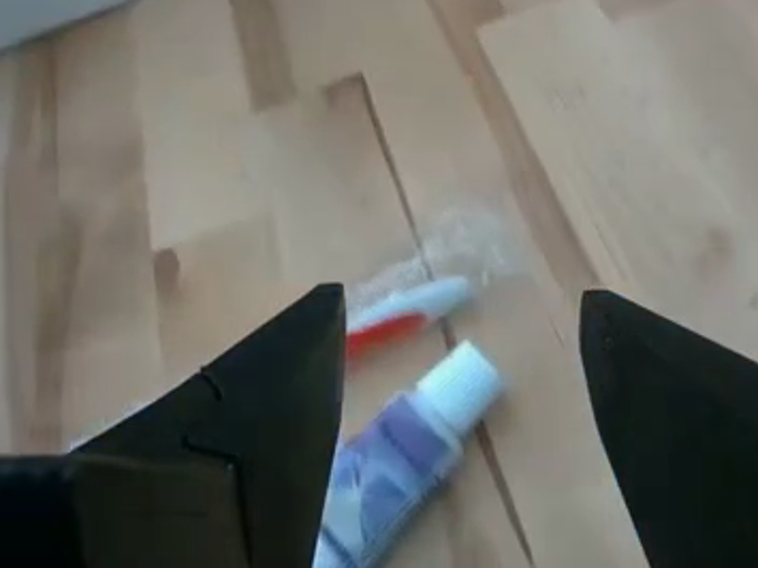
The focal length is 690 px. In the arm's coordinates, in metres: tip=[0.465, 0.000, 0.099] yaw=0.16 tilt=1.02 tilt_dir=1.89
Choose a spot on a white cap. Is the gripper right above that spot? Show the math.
White cap: pixel (460, 385)
Where the gripper would land: (525, 462)
Gap right in the picture ~ -0.012 m
Gap up in the picture ~ 0.014 m
Picture right, in the arm's axes = (cos(yaw), sin(yaw)) = (cos(0.16), sin(0.16)) = (0.987, 0.159)
Picture up, in the arm's axes = (-sin(yaw), cos(yaw)) = (-0.159, 0.987)
Move = gap right * picture right + gap up * picture up = -0.012 * (0.987, 0.159) + 0.014 * (-0.159, 0.987) = (-0.014, 0.012) m
Target = tip + move = (0.465, 0.000) + (-0.014, 0.012) = (0.451, 0.012) m
Length of the move = sqrt((-0.014)**2 + 0.012**2) = 0.018 m
Lined up (within 0.02 m)? 0.018 < 0.02, so yes
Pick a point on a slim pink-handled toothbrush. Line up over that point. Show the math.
Slim pink-handled toothbrush: pixel (400, 302)
Where the gripper would land: (525, 462)
Gap right in the picture ~ -0.028 m
Gap up in the picture ~ 0.043 m
Picture right, in the arm's axes = (cos(yaw), sin(yaw)) = (cos(0.16), sin(0.16)) = (0.987, 0.159)
Picture up, in the arm's axes = (-sin(yaw), cos(yaw)) = (-0.159, 0.987)
Move = gap right * picture right + gap up * picture up = -0.028 * (0.987, 0.159) + 0.043 * (-0.159, 0.987) = (-0.034, 0.038) m
Target = tip + move = (0.465, 0.000) + (-0.034, 0.038) = (0.431, 0.038) m
Length of the move = sqrt((-0.034)**2 + 0.038**2) = 0.051 m
Lined up before the move (within 0.02 m)? 0.051 >= 0.02, so no
